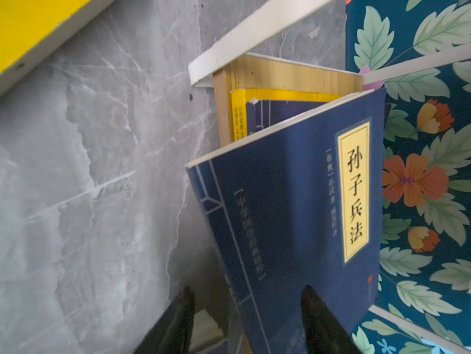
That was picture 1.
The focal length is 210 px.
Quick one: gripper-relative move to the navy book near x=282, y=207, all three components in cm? 2.0 cm right, 2.7 cm up, 2.6 cm forward
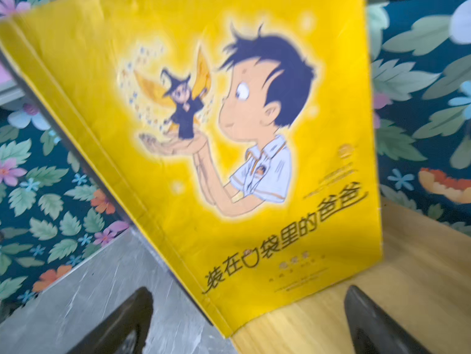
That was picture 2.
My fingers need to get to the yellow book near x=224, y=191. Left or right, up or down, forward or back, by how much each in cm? 1.0 cm left, 2.6 cm up, 4.4 cm forward
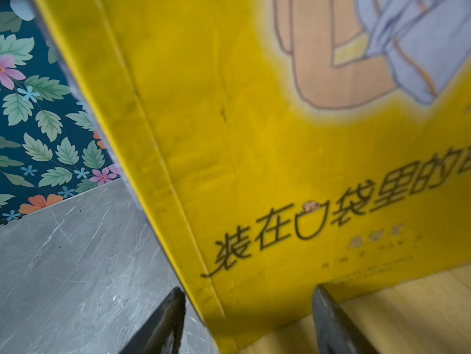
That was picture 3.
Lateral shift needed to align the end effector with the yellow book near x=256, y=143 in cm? 0.4 cm right
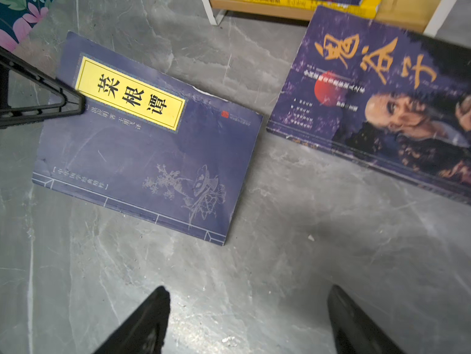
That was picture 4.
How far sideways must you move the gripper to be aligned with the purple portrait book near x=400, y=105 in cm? 15.8 cm right
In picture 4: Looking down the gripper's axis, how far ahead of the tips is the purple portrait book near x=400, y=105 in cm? 15.4 cm
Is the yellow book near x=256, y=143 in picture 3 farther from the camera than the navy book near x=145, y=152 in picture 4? no
